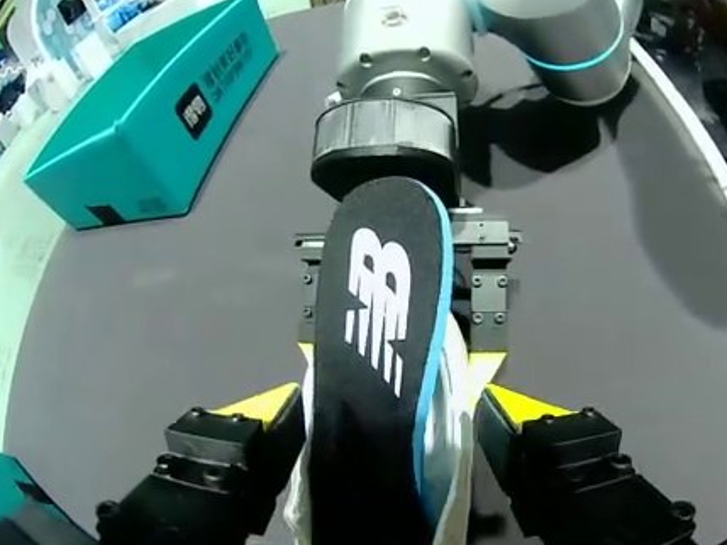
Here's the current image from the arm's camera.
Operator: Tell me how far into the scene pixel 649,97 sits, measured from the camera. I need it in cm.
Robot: 31.9 centimetres, roughly.
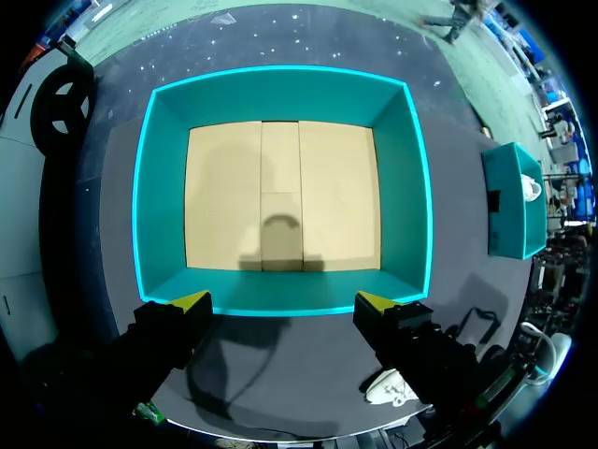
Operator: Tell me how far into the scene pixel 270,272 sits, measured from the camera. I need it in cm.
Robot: 31.9 centimetres, roughly.
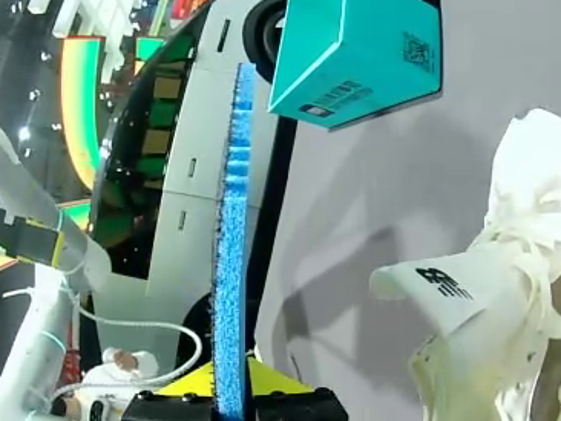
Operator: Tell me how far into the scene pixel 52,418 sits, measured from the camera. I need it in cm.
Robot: 31.2 centimetres, roughly.
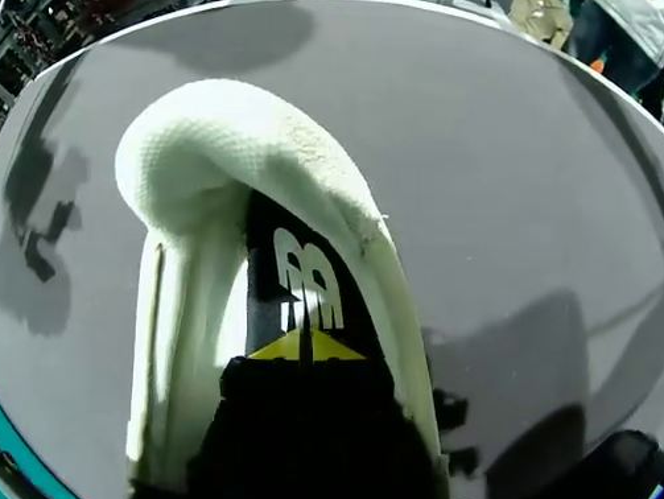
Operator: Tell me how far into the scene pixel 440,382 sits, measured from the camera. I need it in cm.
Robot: 13.5 centimetres, roughly.
